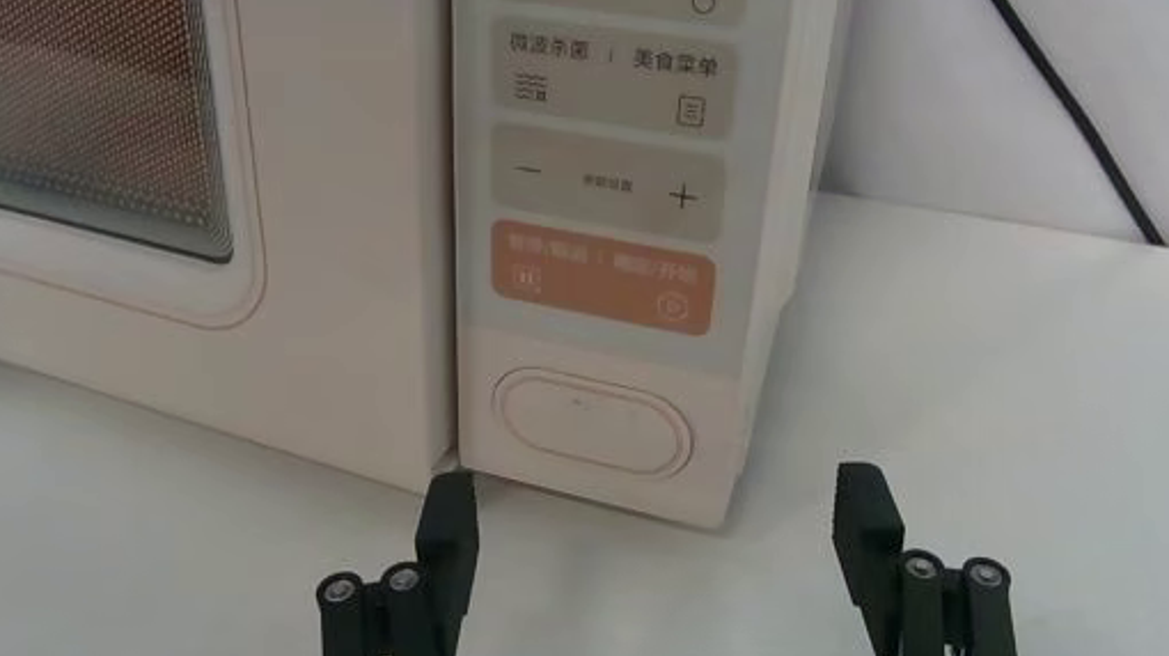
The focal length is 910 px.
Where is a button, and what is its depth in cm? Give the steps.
Pixel: (555, 414)
Edges: (496, 400), (690, 445)
Size in pixels = √((690 - 496)² + (445 - 400)²) = 199 px
Actual size ≈ 5.7 cm
Distance = focal length · actual size / size in pixels = 910 · 5.7 / 199 = 26.1 cm
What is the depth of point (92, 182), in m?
0.28
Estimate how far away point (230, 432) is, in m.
0.30
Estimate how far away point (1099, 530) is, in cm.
28.3
